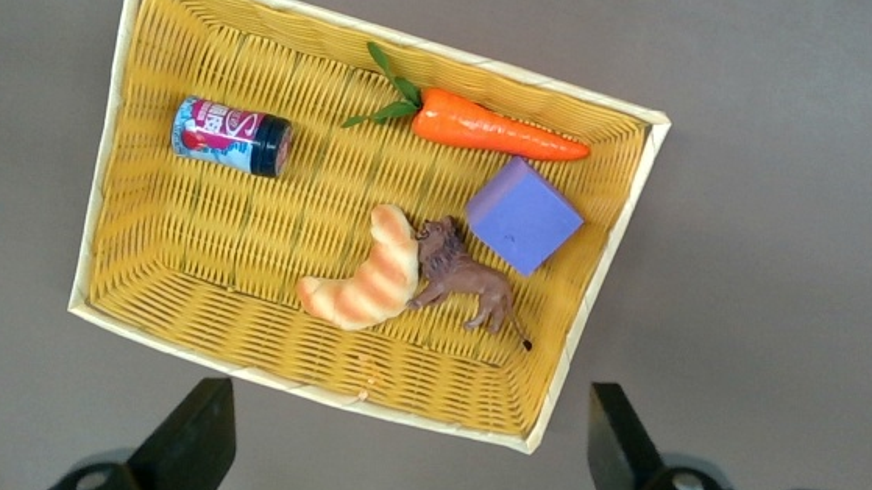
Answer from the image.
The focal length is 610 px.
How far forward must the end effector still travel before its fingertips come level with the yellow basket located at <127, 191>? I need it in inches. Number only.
12.2
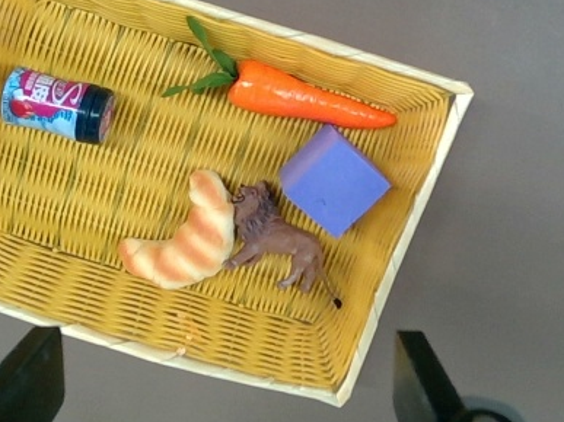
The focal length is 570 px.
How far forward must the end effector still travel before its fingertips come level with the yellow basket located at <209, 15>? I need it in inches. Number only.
10.4
